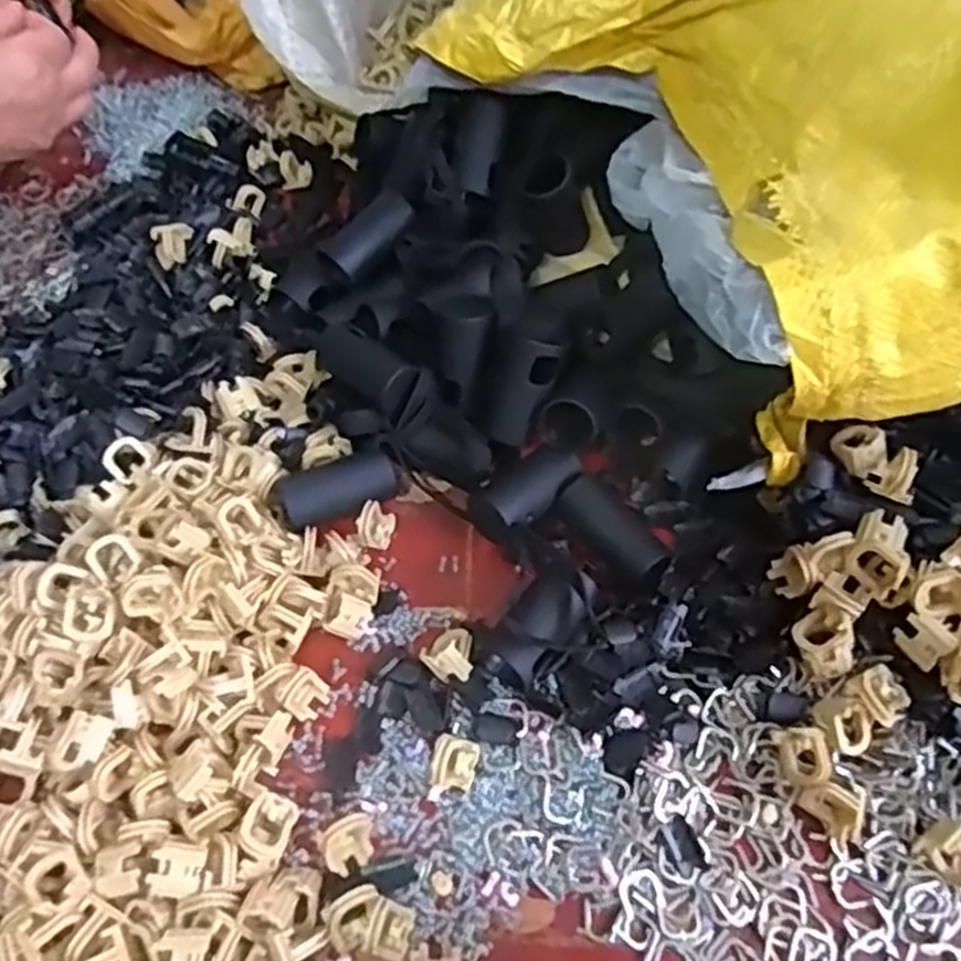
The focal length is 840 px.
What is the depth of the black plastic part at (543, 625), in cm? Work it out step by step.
Opposite edges: (580, 571), (501, 678)
Physical size ≈ 6.5 cm
Apparent size = sqrt((580 - 501)^2 + (678 - 571)^2) = 133 px
Depth = focal length * physical size / apparent size = 840 * 6.5 / 133 = 41.1 cm
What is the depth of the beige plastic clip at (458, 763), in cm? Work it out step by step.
Opposite edges: (445, 733), (445, 791)
Physical size ≈ 2.6 cm
Apparent size = 791 - 733 = 58 px
Depth = focal length * physical size / apparent size = 840 * 2.6 / 58 = 37.7 cm
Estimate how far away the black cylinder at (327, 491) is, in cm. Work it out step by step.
Opposite edges: (277, 509), (397, 470)
Physical size ≈ 6.9 cm
Apparent size = sqrt((397 - 277)^2 + (509 - 470)^2) = 126 px
Depth = focal length * physical size / apparent size = 840 * 6.9 / 126 = 46.0 cm
